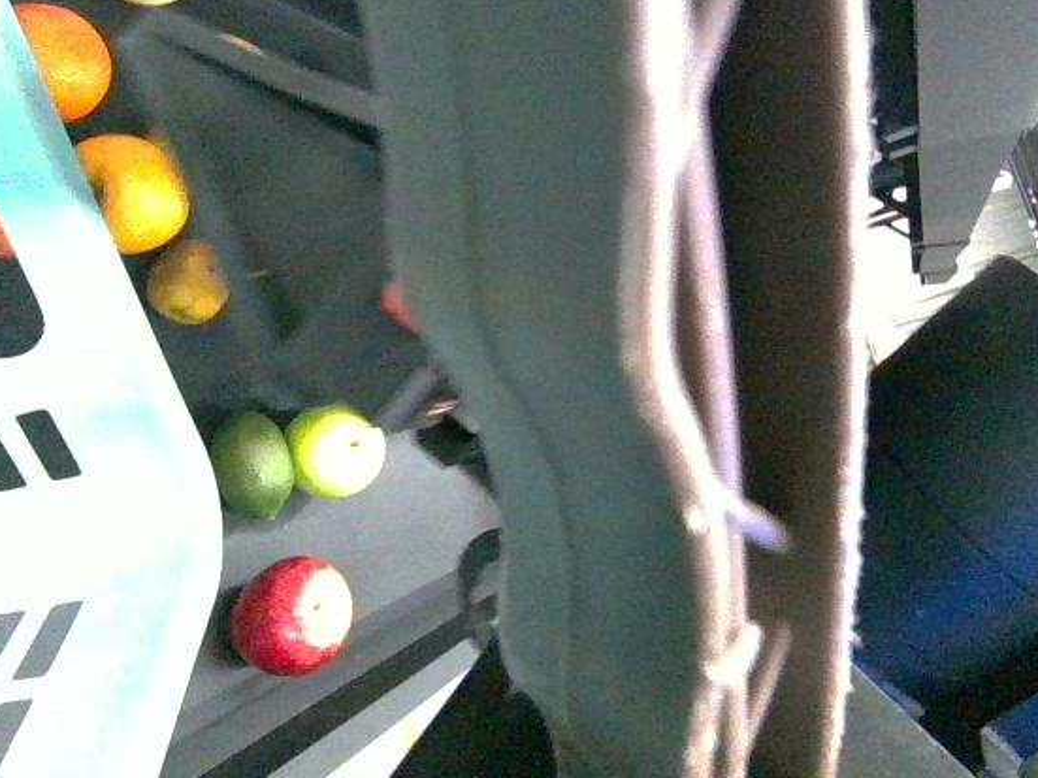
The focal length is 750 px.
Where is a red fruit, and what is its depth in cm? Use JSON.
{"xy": [291, 616], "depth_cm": 50.3}
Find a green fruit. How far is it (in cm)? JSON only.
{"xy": [249, 453], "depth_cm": 53.2}
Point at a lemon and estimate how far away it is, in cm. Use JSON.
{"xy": [187, 287], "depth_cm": 53.0}
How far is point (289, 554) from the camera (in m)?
0.579
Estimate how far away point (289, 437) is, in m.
0.580
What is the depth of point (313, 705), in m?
0.555
